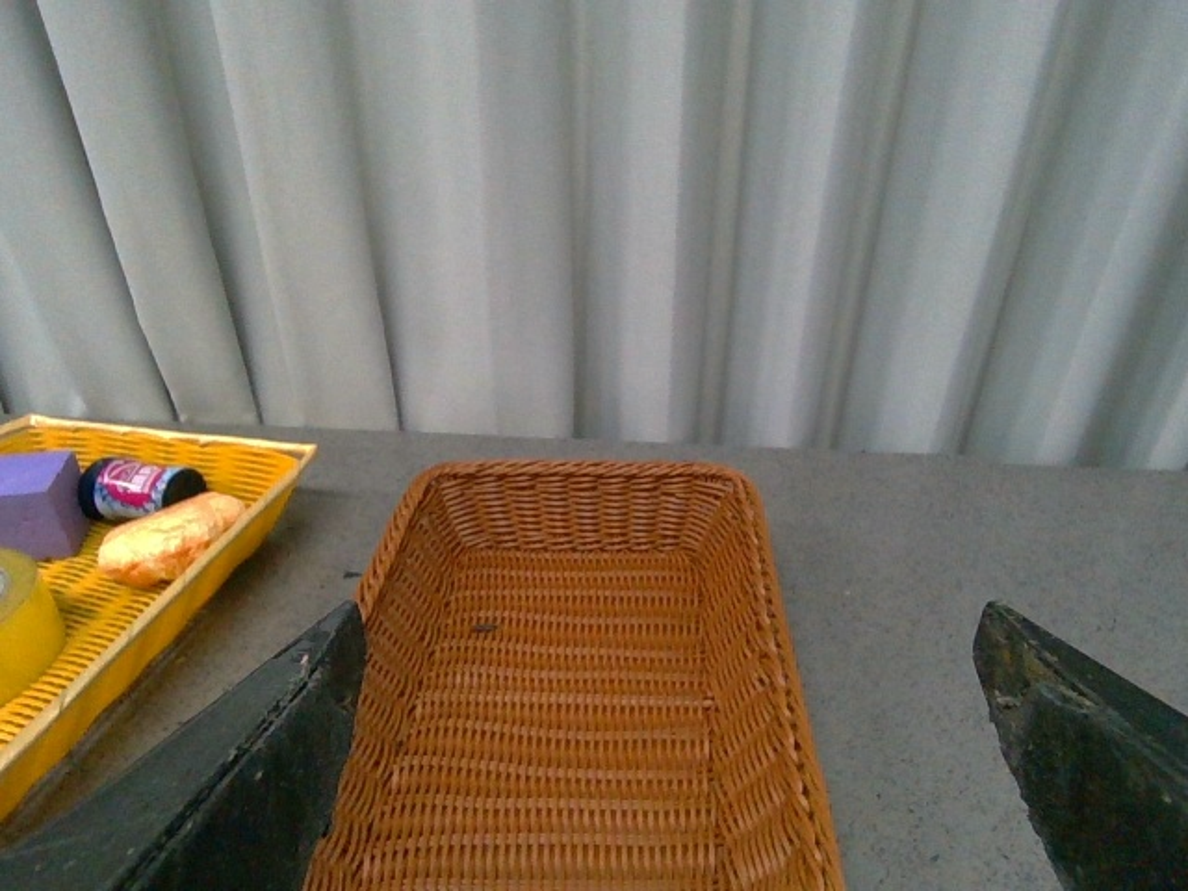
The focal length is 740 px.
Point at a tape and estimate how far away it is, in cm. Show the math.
Location: (30, 620)
Endpoints: (32, 559), (32, 682)
Size in pixels = 682 - 559 = 123 px
Real size ≈ 7.6 cm
Distance = focal length × real size / size in pixels = 740 × 7.6 / 123 = 45.7 cm
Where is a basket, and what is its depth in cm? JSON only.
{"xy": [583, 719], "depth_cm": 40.8}
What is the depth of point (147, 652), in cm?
43.2
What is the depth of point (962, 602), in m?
0.508
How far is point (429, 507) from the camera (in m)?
0.516
